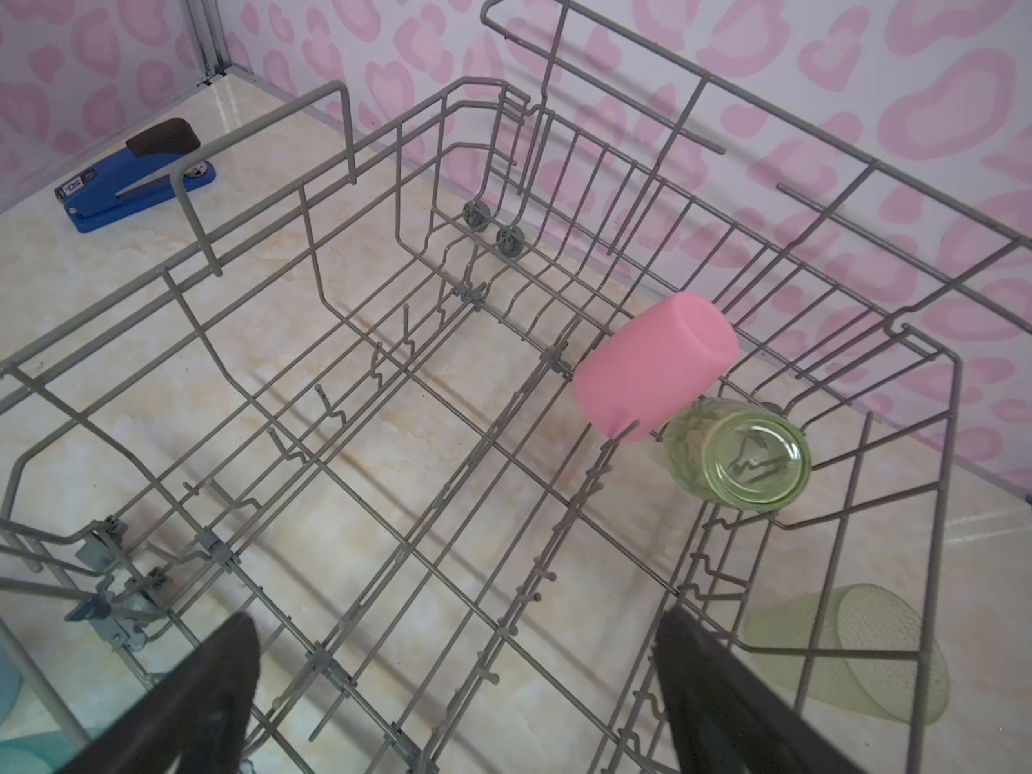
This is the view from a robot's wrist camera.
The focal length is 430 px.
Operator: If the items were listed from top to bottom as they appear in the image, would the blue stapler come before the pink cup?
Robot: yes
Operator: If the photo were rotated 180 degrees, which side would the blue stapler end up on, left or right?
Robot: right
Operator: If this photo were flipped top to bottom, would the pink cup appear to the left or right of the blue stapler?
Robot: right
Operator: With y measured downward from the top of the image, whose center has the higher y number, the pink cup or the blue stapler?
Robot: the pink cup
